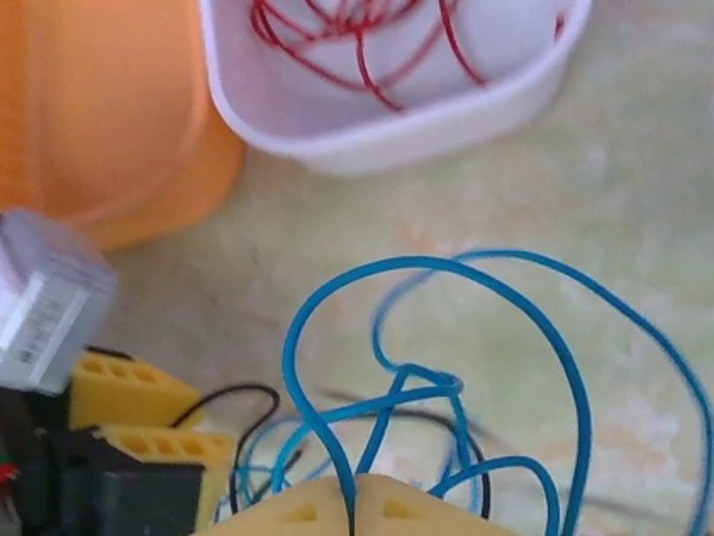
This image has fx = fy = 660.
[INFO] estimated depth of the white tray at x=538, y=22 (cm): 31.1
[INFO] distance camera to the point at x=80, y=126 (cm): 38.5
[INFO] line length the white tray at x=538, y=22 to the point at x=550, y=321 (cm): 14.1
